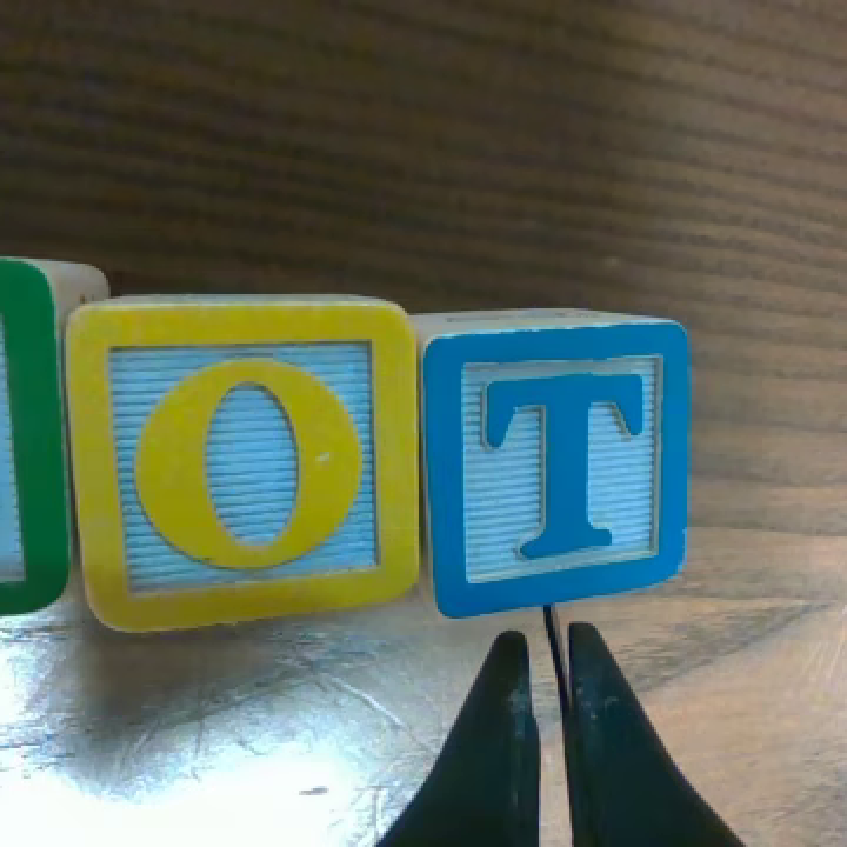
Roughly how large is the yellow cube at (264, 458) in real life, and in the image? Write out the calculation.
True size ≈ 3.0 cm
Endpoints: (72, 465), (416, 453)
Size in the image = √((416 − 72)² + (465 − 453)²) = 344 px
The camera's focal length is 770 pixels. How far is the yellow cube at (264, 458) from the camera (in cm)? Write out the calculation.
Distance from the camera = focal length × true size / size in the image = 770 × 3.0 / 344 = 6.7 cm
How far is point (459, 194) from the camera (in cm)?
10.2
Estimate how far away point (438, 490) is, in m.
0.076
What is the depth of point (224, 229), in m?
0.093
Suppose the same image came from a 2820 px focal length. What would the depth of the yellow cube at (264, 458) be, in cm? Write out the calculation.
Distance from the camera = focal length × true size / size in the image = 2820 × 3.0 / 344 = 24.6 cm
